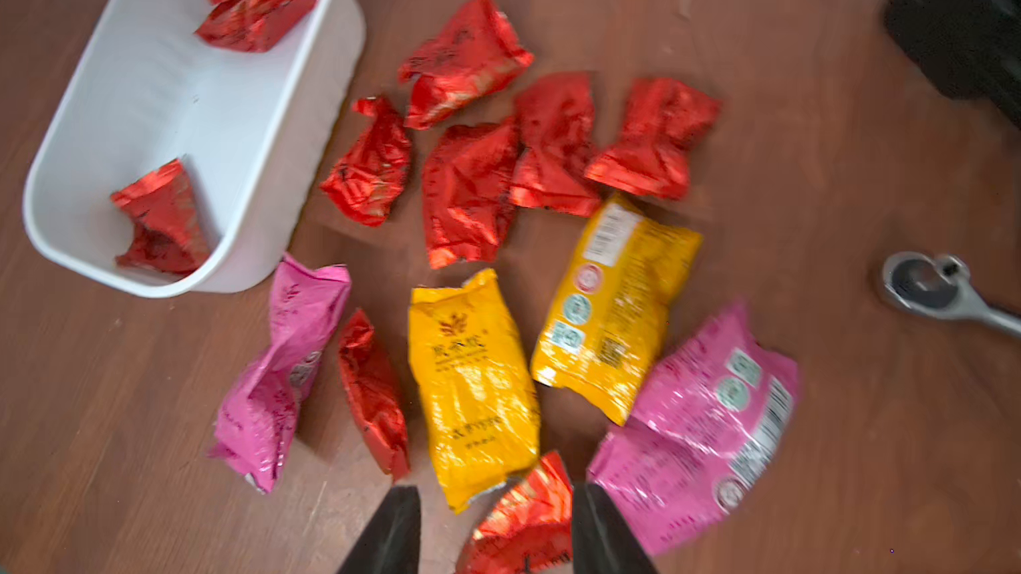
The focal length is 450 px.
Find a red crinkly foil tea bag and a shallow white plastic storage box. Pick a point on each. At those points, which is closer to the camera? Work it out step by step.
Red crinkly foil tea bag: at (522, 541), depth ~ 22.2 cm
Shallow white plastic storage box: at (161, 99), depth ~ 34.2 cm
Depths: 22.2 < 34.2
Closer to the camera: red crinkly foil tea bag
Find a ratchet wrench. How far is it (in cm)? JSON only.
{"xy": [927, 285], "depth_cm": 22.0}
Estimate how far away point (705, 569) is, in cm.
23.0
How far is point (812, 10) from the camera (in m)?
0.280
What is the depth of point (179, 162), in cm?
33.2
